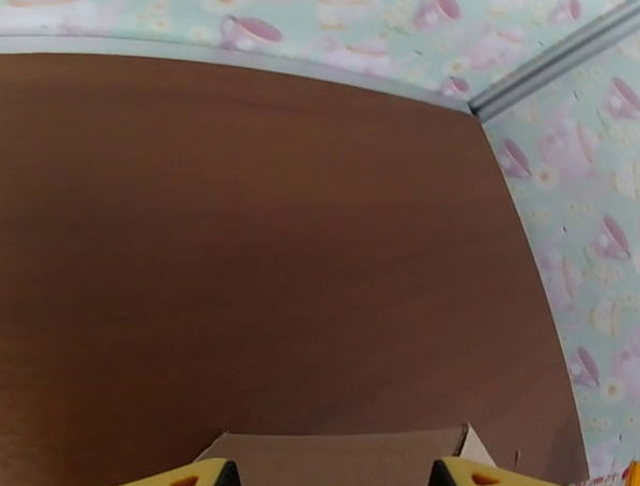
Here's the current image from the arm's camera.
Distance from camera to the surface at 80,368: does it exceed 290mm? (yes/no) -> No.
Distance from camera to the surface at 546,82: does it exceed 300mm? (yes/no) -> Yes.
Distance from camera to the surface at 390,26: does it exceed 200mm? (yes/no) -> Yes.
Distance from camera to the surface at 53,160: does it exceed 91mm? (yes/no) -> Yes.
